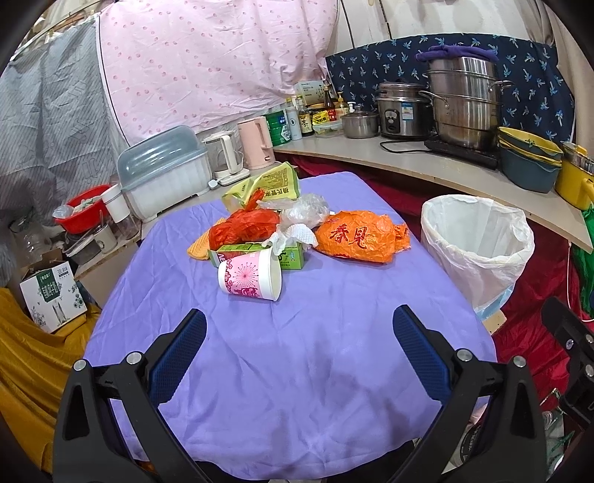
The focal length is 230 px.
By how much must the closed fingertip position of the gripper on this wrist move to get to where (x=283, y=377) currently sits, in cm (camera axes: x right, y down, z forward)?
(-1.6, 12.0, 9.6)

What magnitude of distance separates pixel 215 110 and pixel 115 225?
2.340 feet

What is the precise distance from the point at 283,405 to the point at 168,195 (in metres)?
0.858

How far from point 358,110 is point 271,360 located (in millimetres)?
1073

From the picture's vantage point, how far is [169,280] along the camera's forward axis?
0.402m

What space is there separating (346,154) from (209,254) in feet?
1.980

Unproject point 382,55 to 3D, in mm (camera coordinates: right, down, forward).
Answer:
(442, -974, 842)

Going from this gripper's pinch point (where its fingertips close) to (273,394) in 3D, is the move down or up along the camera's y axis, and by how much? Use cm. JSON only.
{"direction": "down", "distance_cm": 13.4}

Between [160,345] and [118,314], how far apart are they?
42.1 cm

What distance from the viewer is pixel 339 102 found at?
1.134 meters

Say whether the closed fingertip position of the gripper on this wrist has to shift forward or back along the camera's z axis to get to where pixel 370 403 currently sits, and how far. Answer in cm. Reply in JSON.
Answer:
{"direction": "forward", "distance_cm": 5.2}

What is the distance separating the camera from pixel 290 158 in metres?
1.038

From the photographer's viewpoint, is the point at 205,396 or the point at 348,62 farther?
the point at 348,62

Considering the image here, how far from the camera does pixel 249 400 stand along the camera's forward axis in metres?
0.205

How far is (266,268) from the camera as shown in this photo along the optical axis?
31.0cm

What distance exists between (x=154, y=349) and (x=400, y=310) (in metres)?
0.110

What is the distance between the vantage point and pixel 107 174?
2.448 feet

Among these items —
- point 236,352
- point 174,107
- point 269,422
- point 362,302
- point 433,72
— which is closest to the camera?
point 269,422

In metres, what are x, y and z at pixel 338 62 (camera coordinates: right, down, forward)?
(0.253, -1.110, 1.083)

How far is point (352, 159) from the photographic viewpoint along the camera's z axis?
71.9 centimetres

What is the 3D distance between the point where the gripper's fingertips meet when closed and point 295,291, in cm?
20.7

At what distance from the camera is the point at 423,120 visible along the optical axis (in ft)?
2.496

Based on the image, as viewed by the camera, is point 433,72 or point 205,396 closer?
point 205,396

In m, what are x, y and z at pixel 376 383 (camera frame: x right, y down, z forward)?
(0.084, 0.152, 0.201)

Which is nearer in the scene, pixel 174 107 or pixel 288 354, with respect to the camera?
pixel 288 354

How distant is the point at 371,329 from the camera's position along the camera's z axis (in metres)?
0.259

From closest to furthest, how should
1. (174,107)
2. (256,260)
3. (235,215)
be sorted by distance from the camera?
(256,260)
(235,215)
(174,107)
